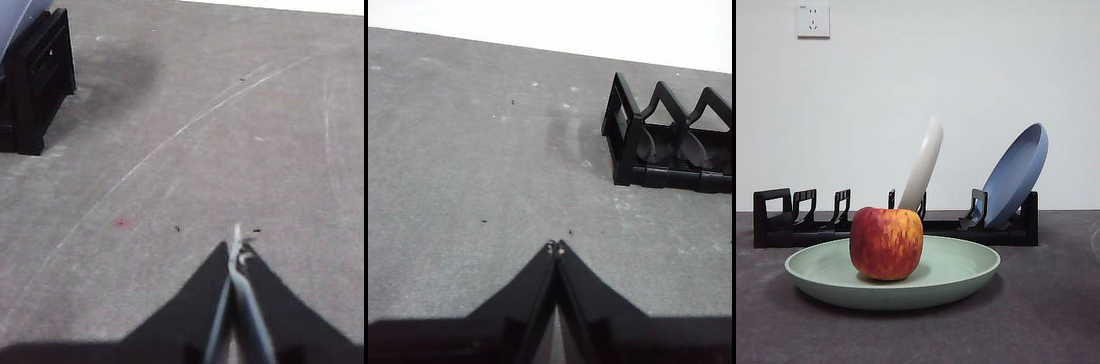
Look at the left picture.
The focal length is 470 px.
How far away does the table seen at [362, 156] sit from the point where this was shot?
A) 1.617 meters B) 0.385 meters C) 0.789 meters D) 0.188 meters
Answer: B) 0.385 meters
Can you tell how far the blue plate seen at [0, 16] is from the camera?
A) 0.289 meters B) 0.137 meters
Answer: A) 0.289 meters
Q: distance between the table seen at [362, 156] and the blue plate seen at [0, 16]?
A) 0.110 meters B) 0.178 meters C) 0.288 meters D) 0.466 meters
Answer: C) 0.288 meters
